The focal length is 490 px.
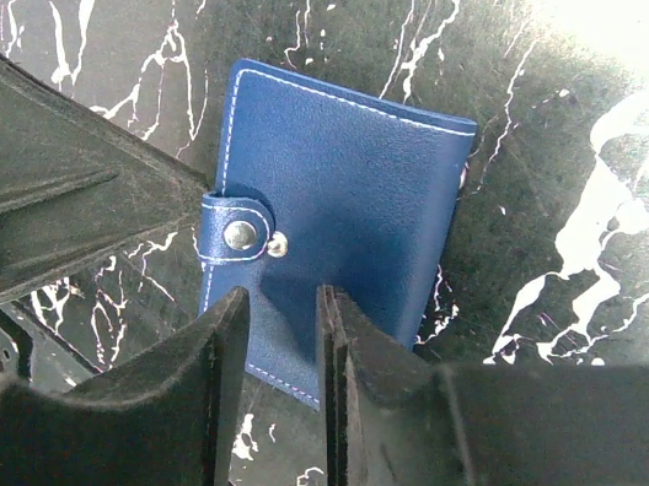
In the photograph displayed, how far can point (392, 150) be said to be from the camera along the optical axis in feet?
0.417

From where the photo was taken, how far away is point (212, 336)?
97mm

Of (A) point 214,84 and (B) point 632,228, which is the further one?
(A) point 214,84

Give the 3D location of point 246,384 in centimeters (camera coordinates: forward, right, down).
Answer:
(20.3, -3.3, 6.0)

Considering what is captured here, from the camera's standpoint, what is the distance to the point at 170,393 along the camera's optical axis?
64 mm

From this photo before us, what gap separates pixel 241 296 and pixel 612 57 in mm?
110

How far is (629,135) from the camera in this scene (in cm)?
11.9

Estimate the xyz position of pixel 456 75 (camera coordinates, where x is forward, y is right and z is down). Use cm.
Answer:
(13.3, 3.6, -4.6)

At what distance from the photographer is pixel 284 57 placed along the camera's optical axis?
6.06 inches

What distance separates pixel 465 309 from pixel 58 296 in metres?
0.208

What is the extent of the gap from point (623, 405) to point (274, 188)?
121mm

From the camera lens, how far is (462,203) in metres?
0.142

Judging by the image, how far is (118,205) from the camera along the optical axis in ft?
0.462

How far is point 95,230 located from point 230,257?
0.040 meters

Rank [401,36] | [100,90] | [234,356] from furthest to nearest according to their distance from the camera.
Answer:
[100,90], [401,36], [234,356]

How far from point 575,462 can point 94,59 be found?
0.213m

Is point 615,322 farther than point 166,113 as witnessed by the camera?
No

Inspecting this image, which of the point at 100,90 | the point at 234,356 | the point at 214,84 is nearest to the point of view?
the point at 234,356

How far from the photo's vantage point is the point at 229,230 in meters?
0.149

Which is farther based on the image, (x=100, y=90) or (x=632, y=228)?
(x=100, y=90)

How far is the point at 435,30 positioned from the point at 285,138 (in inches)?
1.99

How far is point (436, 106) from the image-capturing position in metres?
0.137

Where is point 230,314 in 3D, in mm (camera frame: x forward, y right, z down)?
(113, -22, 17)
